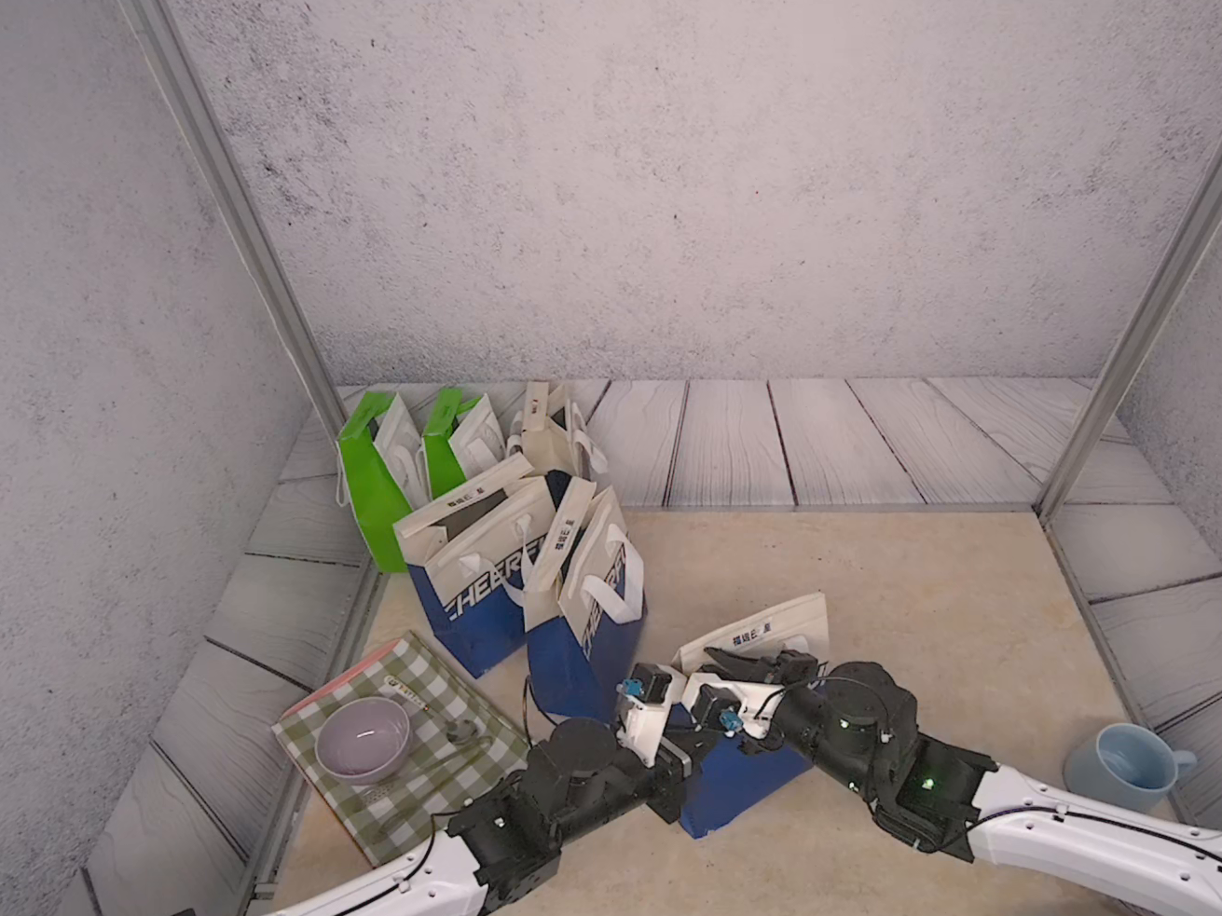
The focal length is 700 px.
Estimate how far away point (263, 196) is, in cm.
87.2
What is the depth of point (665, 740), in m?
0.684
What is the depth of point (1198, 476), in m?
0.920
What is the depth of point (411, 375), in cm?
107.2
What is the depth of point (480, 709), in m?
0.966
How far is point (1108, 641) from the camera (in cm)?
111.0
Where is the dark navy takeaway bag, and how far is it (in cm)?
(551, 437), 99.7 cm
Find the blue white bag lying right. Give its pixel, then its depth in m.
(584, 602), 0.840 m
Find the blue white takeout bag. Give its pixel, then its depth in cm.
(470, 554), 87.3 cm
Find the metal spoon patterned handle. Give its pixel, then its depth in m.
(459, 731), 0.951 m
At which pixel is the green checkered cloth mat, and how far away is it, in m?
(408, 737), 0.889 m
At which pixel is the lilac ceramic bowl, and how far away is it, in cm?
(366, 738), 92.9 cm
